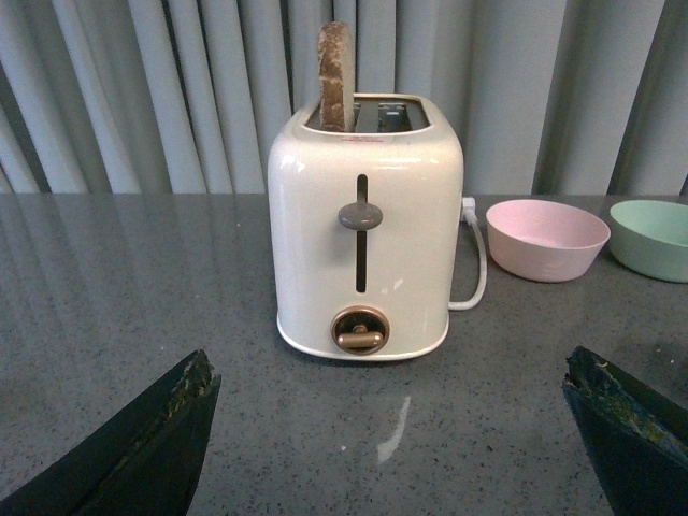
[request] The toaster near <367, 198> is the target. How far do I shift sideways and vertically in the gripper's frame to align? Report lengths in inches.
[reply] right: 0.2 in, down: 0.8 in
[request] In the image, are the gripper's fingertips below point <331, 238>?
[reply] yes
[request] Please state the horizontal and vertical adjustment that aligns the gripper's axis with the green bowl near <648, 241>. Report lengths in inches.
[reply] right: 11.1 in, down: 4.5 in
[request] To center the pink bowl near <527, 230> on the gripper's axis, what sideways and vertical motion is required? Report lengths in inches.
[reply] right: 7.9 in, down: 5.6 in
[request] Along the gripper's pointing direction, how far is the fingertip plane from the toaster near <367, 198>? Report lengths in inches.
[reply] 6.1 in
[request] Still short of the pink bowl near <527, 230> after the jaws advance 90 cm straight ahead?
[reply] no
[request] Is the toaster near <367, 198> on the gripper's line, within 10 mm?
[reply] no
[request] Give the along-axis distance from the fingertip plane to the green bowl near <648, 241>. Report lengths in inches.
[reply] 11.2 in
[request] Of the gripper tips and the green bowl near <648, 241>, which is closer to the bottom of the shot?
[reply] the gripper tips
